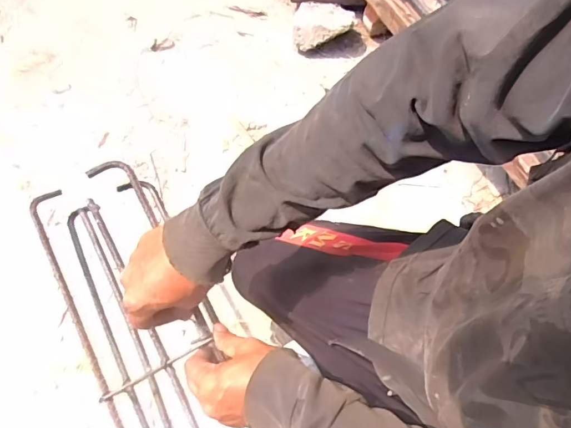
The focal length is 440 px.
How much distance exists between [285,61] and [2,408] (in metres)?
0.802

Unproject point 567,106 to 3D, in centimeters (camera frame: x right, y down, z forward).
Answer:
(15.2, -5.8, 21.6)

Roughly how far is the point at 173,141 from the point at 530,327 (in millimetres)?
789

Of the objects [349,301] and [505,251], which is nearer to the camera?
[505,251]

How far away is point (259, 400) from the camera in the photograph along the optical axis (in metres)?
0.436

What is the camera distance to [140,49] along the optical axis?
3.239 feet

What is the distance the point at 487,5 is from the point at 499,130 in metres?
0.080

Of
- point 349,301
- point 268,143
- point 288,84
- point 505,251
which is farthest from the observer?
point 288,84

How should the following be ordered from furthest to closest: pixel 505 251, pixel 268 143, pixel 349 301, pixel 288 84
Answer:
pixel 288 84 → pixel 349 301 → pixel 268 143 → pixel 505 251

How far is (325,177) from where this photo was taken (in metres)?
0.357

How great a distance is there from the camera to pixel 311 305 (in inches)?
21.74

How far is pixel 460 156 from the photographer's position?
1.101 feet

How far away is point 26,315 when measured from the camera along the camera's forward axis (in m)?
0.855

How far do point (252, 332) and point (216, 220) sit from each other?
0.441m

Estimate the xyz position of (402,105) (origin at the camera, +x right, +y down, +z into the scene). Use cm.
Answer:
(8.4, -7.7, 30.4)

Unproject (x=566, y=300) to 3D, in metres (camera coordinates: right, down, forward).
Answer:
(0.139, 0.043, 0.199)

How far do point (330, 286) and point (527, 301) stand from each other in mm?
319

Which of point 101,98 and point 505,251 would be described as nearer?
point 505,251

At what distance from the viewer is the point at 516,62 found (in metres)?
0.232

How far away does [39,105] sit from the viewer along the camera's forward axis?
0.968 metres

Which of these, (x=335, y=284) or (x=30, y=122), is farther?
(x=30, y=122)

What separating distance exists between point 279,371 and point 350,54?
729 millimetres

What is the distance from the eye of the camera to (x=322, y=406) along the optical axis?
0.386 m
